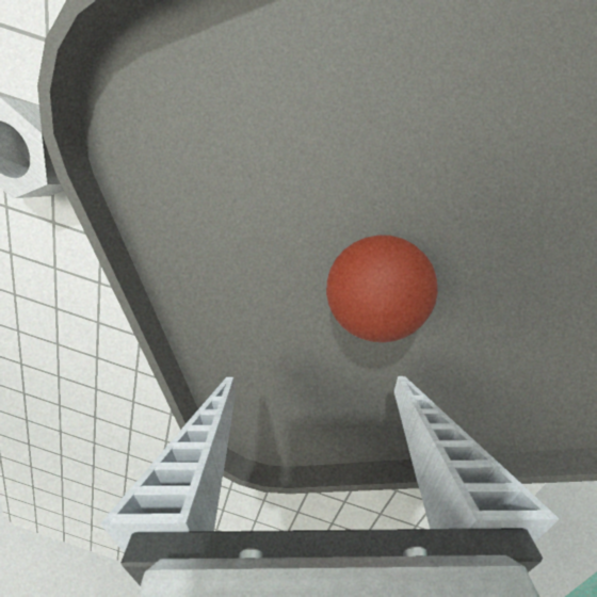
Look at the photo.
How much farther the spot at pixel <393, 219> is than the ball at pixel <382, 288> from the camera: three centimetres.
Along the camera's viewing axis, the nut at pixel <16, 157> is thirteen centimetres out.
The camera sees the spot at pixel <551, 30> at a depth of nine centimetres.
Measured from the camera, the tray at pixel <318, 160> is twelve centimetres away.
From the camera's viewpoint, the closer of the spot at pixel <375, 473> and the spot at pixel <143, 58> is the spot at pixel <143, 58>.
